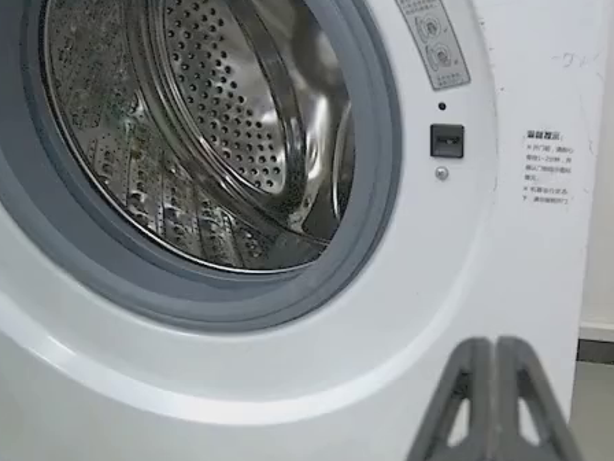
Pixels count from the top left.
[request] Is pixel (403,299) nearer the camera than pixel (3,166), or is it the reverse?
[reply] Pixel (403,299).
[request] From the camera, how far is pixel (588,353)?
[reply] 97.4cm.
[request] So how far away from us is pixel (137,382) in this picture?
[reply] 62.6cm.
[request] How far does pixel (137,382) sit from pixel (318,383)?
[reply] 16.7cm.
